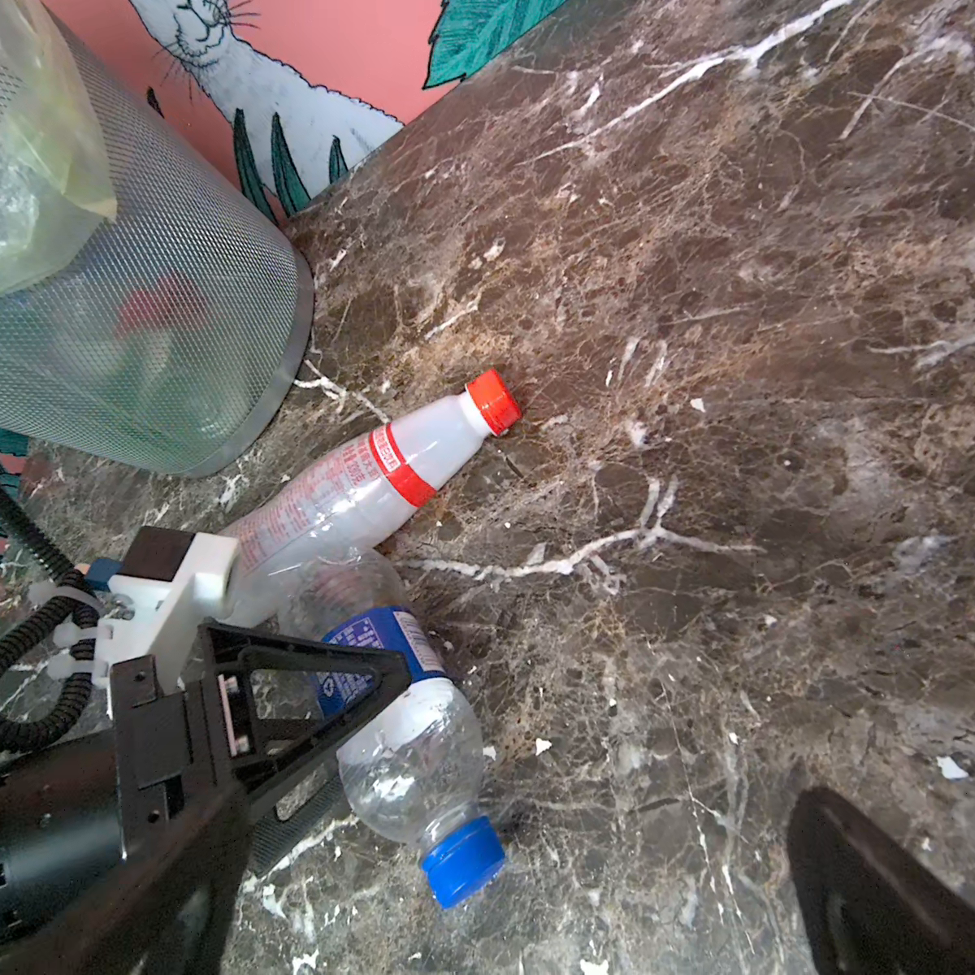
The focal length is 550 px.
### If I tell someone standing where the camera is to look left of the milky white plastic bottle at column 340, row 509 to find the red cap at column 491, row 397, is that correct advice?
No.

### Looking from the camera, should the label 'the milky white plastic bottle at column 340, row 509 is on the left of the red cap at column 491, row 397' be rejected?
No.

